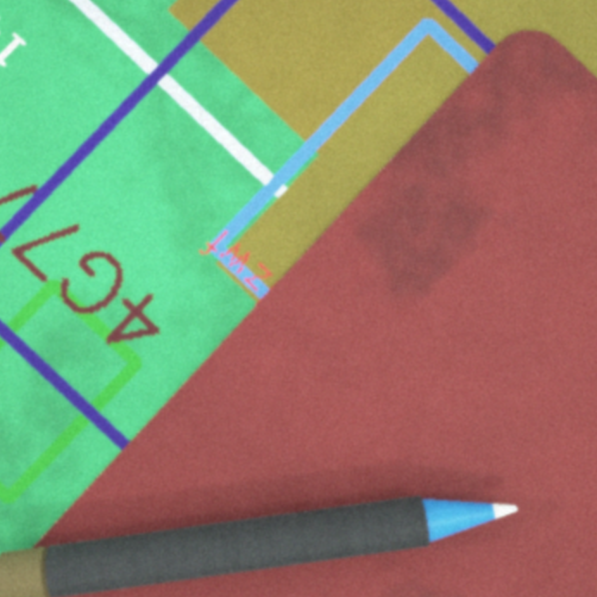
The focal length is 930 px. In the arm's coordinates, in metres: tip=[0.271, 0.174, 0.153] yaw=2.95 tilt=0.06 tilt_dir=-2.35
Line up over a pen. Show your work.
Pen: at (232, 547)
Where the gripper would land: (242, 406)
Gap right in the picture ≈ -0.003 m
Gap up in the picture ≈ -0.027 m
Picture right, in the arm's axes = (cos(yaw), sin(yaw)) = (cos(2.95), sin(2.95)) = (-0.982, 0.190)
Picture up, in the arm's axes = (-sin(yaw), cos(yaw)) = (-0.190, -0.982)
Move = gap right × picture right + gap up × picture up = -0.003 × (-0.982, 0.190) + (-0.027) × (-0.190, -0.982) = (0.008, 0.026) m
New position = tip + move = (0.271, 0.174) + (0.008, 0.026) = (0.279, 0.200) m
Length of the move = √(0.008² + 0.026²) = 0.027 m
Lined up before the move (within 0.02 m)? 0.027 ≥ 0.02, so no
